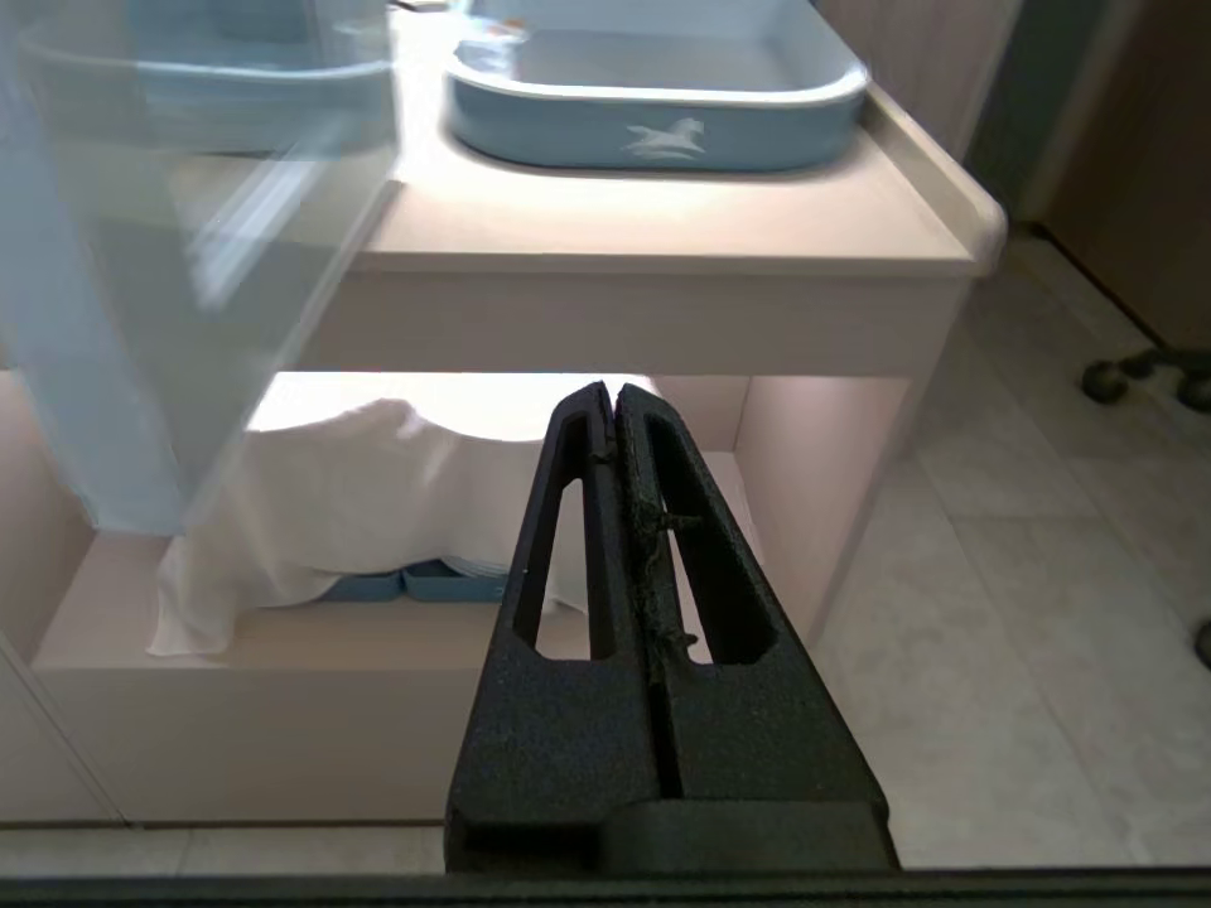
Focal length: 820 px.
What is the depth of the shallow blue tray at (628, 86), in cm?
61.6
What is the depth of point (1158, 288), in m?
2.033
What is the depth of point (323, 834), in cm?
108.9
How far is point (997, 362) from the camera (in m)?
1.896
